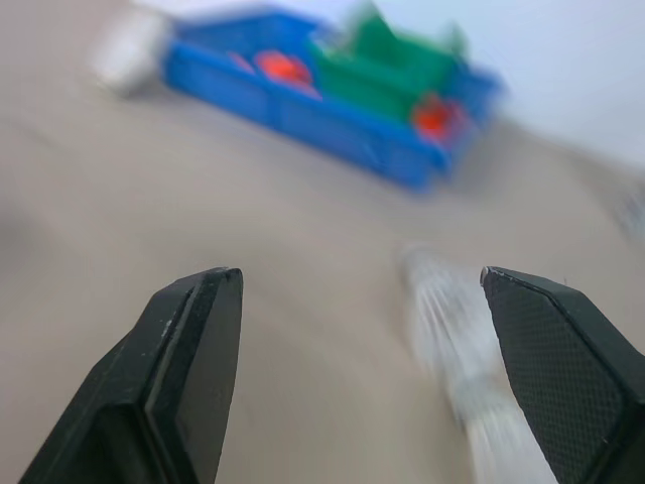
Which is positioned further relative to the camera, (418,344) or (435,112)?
(435,112)

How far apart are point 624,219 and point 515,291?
39.5 centimetres

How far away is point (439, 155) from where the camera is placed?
1.160 feet

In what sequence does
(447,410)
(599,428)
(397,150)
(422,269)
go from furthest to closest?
1. (397,150)
2. (422,269)
3. (447,410)
4. (599,428)

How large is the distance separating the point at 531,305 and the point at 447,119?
1.422 ft

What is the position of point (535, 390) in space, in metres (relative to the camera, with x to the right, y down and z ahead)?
(0.043, 0.030, 0.078)

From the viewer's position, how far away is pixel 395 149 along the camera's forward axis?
363 millimetres

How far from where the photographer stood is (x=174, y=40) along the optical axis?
1.347ft

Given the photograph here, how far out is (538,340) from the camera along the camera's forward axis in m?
0.08

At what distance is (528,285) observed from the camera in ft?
0.27

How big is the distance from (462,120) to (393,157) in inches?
3.84

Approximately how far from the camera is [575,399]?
6.6 centimetres

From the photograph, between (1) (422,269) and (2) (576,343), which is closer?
(2) (576,343)

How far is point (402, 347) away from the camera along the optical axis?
23.6 centimetres

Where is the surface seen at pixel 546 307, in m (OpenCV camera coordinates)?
(0.043, 0.012, 0.074)

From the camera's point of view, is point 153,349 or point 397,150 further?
point 397,150

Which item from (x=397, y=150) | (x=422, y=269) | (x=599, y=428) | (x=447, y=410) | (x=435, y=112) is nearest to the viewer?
(x=599, y=428)

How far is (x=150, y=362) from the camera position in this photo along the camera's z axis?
0.193ft

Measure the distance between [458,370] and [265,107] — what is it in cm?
31.7

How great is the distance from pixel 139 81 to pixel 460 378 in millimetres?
415

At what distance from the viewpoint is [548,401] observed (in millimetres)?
73

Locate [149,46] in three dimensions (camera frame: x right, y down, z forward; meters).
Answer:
(-0.181, -0.205, 0.409)
